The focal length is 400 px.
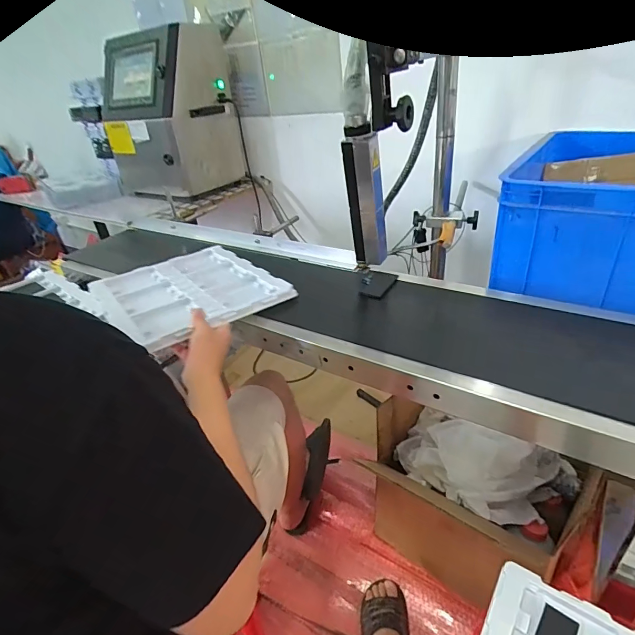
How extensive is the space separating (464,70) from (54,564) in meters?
1.20

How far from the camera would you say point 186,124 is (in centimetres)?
121.6

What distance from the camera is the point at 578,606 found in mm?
495

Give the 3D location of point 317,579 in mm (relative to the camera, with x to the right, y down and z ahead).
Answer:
(-1, 661, 1019)

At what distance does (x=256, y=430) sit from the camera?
0.66 meters

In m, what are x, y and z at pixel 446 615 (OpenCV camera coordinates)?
(0.291, 0.672, 0.909)

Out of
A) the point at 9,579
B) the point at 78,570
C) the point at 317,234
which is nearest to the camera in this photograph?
the point at 9,579

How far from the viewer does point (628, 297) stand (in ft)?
2.20

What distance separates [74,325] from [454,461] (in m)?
0.79

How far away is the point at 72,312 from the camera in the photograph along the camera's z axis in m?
0.27

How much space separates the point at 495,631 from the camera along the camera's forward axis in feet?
1.57

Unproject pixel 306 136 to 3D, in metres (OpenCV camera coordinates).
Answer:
(-0.040, -0.637, 1.417)

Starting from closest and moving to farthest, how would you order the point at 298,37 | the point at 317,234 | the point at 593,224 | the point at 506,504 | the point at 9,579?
the point at 9,579, the point at 593,224, the point at 506,504, the point at 298,37, the point at 317,234

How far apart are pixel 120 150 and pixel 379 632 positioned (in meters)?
1.50

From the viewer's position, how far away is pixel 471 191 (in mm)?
1142

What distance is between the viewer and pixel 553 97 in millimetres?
964

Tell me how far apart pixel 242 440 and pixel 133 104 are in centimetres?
111.6

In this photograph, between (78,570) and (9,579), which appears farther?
(78,570)

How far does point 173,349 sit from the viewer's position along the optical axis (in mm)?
593

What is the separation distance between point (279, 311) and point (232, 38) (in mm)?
1071

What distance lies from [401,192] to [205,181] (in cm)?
64.9

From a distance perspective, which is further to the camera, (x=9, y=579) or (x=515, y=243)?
(x=515, y=243)
